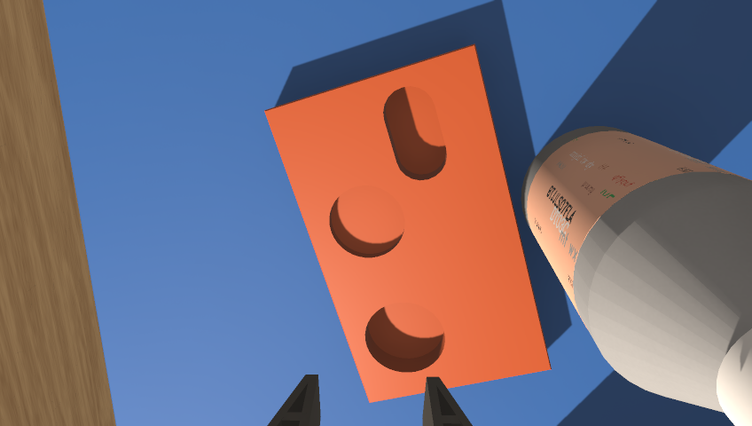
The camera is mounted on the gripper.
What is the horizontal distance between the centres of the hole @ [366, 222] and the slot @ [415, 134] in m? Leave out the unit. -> 0.045
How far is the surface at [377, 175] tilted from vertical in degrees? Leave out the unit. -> 90
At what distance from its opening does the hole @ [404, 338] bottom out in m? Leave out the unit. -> 0.012
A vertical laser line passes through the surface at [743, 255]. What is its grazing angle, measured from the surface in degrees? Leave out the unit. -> 30
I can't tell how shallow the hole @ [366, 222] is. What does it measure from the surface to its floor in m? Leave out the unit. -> 0.005
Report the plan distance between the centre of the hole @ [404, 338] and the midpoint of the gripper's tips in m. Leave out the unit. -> 0.056
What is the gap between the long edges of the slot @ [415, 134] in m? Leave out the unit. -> 0.022
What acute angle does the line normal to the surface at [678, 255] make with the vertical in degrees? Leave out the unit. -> 59
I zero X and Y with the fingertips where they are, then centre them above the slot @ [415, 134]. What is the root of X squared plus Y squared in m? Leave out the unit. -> 0.042
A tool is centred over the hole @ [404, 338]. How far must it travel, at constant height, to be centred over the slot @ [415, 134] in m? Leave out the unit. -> 0.097
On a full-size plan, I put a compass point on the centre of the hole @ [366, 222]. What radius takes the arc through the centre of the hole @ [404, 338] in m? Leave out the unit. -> 0.061
